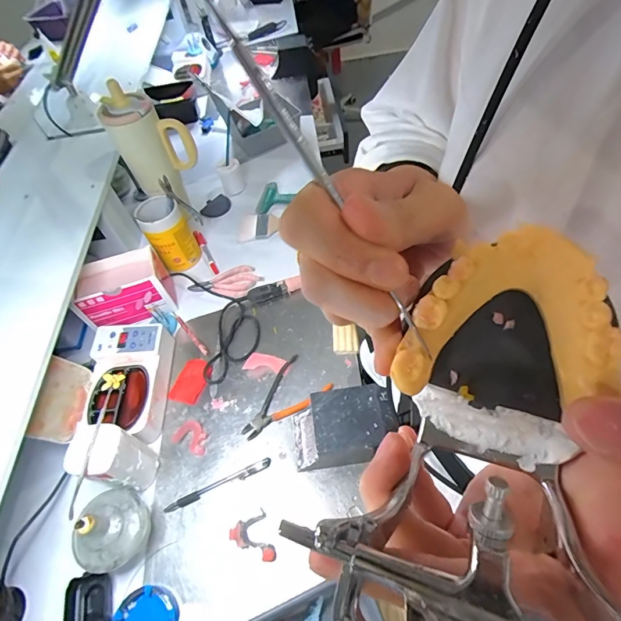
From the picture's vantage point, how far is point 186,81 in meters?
1.167

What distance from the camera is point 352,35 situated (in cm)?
197.9

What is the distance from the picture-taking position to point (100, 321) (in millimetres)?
690

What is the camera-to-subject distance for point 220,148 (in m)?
1.061

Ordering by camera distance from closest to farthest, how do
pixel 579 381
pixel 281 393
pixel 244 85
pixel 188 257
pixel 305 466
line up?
pixel 579 381 < pixel 305 466 < pixel 281 393 < pixel 188 257 < pixel 244 85

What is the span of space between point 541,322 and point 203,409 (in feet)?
1.856

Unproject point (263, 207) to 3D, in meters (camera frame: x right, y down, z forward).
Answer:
(-0.104, -0.229, 0.852)

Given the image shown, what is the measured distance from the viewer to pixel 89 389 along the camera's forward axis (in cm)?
60.9

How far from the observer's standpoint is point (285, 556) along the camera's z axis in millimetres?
486

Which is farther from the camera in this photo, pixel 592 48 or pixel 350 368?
pixel 350 368

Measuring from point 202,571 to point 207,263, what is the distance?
0.553 metres

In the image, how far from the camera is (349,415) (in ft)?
1.657

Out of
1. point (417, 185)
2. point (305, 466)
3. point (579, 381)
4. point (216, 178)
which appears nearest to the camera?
point (579, 381)

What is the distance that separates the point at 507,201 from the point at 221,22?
63.50 inches

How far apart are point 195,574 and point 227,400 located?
0.763ft

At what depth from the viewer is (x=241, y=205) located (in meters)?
0.890

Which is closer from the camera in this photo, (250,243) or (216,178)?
(250,243)

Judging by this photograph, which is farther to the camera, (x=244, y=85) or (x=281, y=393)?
(x=244, y=85)

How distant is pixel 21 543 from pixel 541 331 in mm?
691

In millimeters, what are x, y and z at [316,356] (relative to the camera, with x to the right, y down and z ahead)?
(10, 78, 652)

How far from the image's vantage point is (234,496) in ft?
1.758

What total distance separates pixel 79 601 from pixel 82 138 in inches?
32.83

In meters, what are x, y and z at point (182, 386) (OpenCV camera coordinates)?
(-0.215, 0.129, 0.644)
